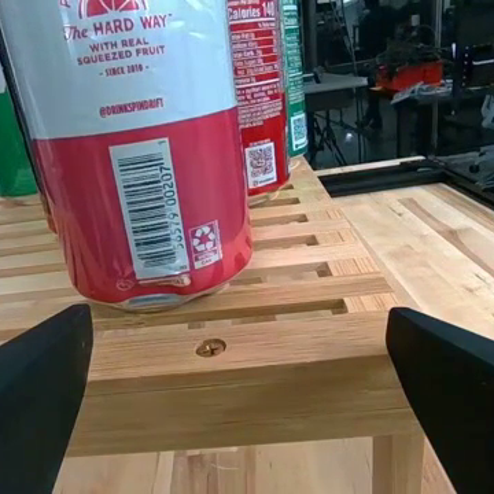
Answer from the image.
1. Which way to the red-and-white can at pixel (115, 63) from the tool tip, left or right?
Easy: left.
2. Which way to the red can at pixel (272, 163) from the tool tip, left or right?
Easy: right.
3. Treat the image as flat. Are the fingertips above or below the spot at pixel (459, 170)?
The fingertips appear below the spot at pixel (459, 170) in the image.
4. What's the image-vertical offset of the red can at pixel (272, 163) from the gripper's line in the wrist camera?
The red can at pixel (272, 163) is 0.6 inches up.
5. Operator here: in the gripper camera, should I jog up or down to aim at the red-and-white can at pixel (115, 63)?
Shift up, then it points at the red-and-white can at pixel (115, 63).
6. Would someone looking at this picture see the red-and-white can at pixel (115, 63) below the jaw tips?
No.
